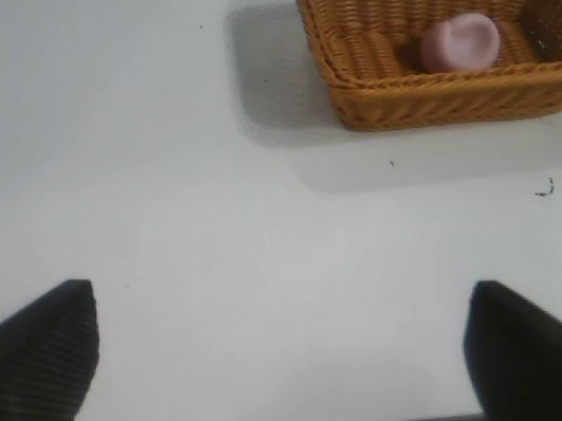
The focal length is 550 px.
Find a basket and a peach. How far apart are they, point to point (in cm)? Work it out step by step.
Basket: pixel (365, 83), depth ≈ 36.6 cm
Peach: pixel (459, 41), depth ≈ 44.7 cm
Offset in the image plane ≈ 10.1 cm
Depth offset = 44.7 - 36.6 = 8.1 cm
Straight-line distance = √(offset in the image plane² + depth offset²) = √(10.1² + 8.1²) = 12.9 cm
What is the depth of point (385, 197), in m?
0.40
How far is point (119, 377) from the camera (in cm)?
32.4
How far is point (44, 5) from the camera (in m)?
0.52
